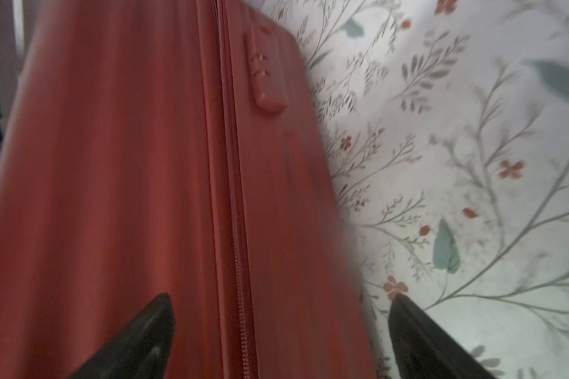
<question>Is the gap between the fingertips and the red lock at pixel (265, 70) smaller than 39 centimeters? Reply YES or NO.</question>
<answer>YES</answer>
